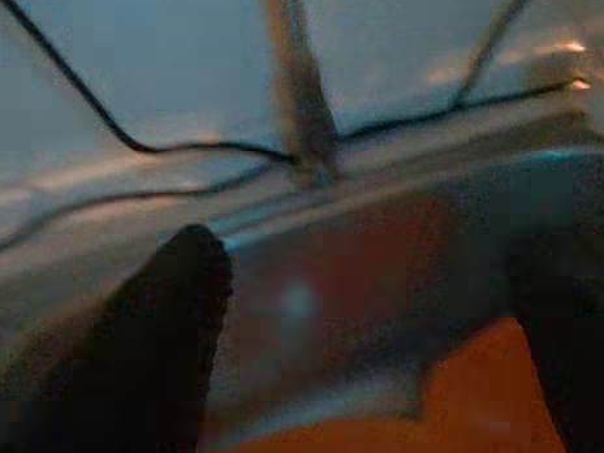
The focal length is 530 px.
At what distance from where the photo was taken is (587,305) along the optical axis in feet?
0.256

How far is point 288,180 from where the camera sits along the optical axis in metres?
0.391

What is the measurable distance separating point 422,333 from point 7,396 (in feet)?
0.885

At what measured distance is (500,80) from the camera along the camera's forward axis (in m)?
0.458

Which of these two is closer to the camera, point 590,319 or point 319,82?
point 590,319

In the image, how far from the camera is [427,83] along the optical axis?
17.49 inches

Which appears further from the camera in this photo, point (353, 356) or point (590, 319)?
point (353, 356)

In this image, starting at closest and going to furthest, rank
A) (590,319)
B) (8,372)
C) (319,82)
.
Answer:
(590,319) < (8,372) < (319,82)

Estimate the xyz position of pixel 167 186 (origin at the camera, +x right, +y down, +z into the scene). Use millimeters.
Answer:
(-100, -29, 397)

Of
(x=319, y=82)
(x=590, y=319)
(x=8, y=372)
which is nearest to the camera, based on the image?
(x=590, y=319)

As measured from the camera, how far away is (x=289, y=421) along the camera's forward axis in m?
0.383

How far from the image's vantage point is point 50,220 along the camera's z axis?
0.385 meters

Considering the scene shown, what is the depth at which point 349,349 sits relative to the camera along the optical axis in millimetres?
389

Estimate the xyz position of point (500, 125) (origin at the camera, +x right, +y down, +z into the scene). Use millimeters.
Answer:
(157, -80, 413)

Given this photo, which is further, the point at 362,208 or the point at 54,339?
the point at 362,208

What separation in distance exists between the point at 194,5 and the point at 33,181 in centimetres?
16.7

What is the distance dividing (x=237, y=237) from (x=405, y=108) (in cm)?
19.5

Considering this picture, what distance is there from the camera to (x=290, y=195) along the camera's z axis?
374mm

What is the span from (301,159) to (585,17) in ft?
1.009

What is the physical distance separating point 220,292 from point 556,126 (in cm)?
37.8

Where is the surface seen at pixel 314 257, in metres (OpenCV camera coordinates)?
(0.008, 0.021, 0.360)

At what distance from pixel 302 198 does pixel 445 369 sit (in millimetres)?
160

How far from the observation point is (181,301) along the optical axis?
8.3cm
